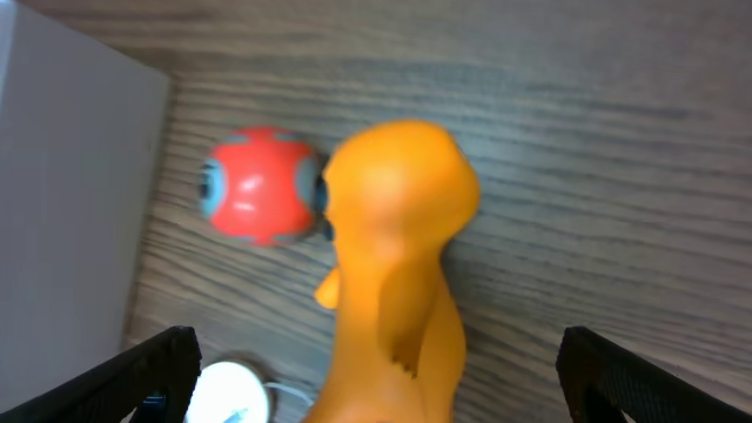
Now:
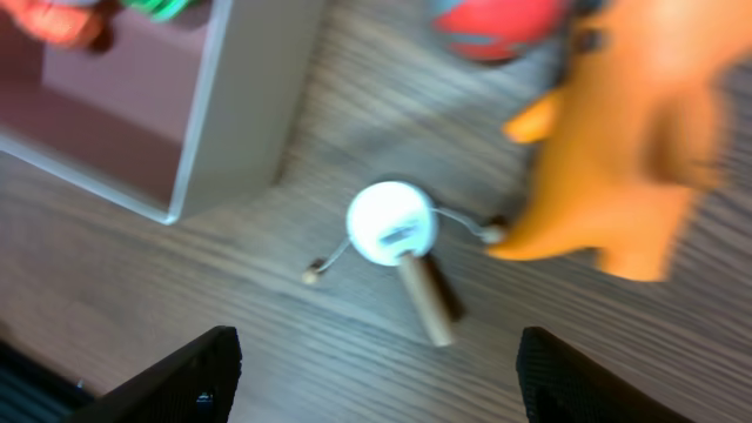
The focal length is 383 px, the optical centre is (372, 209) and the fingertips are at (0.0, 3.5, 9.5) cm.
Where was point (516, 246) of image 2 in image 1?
out of view
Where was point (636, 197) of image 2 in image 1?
[388, 377]
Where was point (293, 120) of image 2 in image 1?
[128, 309]
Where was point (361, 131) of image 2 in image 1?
[192, 311]
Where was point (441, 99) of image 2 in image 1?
[258, 273]
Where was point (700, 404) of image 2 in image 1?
out of view
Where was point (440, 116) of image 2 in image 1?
[261, 289]
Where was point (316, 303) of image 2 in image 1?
out of view
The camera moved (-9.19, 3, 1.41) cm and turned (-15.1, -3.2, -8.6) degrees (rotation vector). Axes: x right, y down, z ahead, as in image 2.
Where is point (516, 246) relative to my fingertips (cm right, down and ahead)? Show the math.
Same point in image 1: out of view, so can't triangulate
Depth by eye ≈ 17.0 cm
Right of the camera = (x − centre x) × depth / focal length = (516 − 372) × 17.0 / 383 = 6.4 cm
Down from the camera = (y − centre y) × depth / focal length = (246 − 209) × 17.0 / 383 = 1.6 cm
Offset = (right, down, depth) − fingertips = (6.4, 1.6, 17.0) − (0.0, 3.5, 9.5) = (6.4, -1.9, 7.5) cm
Would closing now pinch that exact spot? no
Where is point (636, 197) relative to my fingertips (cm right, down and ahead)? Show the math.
Same point in image 1: (388, 377)
Lens distortion: small
Without the rotation = (388, 377) rotated by (15.1, 3.2, 8.6) degrees = (391, 269)
Disparity in x = 391 − 636 = -245 px
Pixels from centre = 391 − 372 = 19 px
Depth = (focal length × move right − pixels from centre × move ahead) / disparity = (383 × (-9.19) − 19 × 1.41) / (-245) = (-3519.77 − 26.79) / (-245) = -3546.56 / (-245) = 14.5 cm
Right of the camera = (x − centre x) × depth / focal length = (636 − 372) × 14.5 / 383 = 10.0 cm
Down from the camera = (y − centre y) × depth / focal length = (197 − 209) × 14.5 / 383 = -0.5 cm
Offset = (right, down, depth) − fingertips = (10.0, -0.5, 14.5) − (0.0, 3.5, 9.5) = (10.0, -4.0, 5.0) cm
Would closing now pinch that exact spot? no
